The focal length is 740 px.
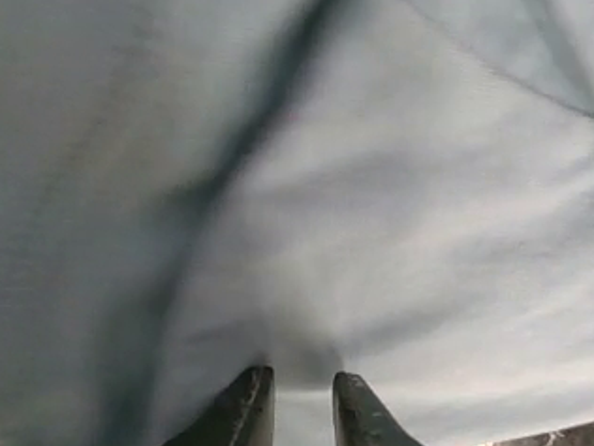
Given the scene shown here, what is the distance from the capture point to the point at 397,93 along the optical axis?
131 mm

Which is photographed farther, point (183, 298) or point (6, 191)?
point (183, 298)

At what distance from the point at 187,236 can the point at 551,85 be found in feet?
0.252

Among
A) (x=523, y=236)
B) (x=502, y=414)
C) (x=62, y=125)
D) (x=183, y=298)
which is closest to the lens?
(x=62, y=125)

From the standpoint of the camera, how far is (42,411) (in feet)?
0.431

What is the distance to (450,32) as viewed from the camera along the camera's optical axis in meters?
0.131

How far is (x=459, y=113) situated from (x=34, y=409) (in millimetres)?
95

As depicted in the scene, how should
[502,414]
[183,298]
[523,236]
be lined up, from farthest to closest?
[502,414], [523,236], [183,298]

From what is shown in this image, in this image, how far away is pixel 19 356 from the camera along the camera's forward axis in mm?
125

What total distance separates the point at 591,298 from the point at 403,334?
5.2cm

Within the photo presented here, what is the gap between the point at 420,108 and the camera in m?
0.135

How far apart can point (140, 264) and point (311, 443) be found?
0.066 m

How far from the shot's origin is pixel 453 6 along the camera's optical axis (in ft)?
0.422

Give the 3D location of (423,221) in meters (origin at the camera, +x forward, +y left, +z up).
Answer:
(0.147, -0.025, 0.000)

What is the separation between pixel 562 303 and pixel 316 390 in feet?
0.212

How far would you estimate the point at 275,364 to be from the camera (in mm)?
149

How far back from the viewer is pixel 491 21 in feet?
0.437

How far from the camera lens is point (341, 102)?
0.127 meters

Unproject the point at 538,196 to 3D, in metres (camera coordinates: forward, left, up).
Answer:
(0.157, -0.051, 0.005)

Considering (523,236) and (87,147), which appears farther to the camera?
(523,236)

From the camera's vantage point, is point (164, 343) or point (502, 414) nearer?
point (164, 343)

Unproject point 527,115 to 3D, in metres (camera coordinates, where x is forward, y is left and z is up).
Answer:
(0.146, -0.045, 0.021)

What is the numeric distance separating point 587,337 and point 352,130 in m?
0.096
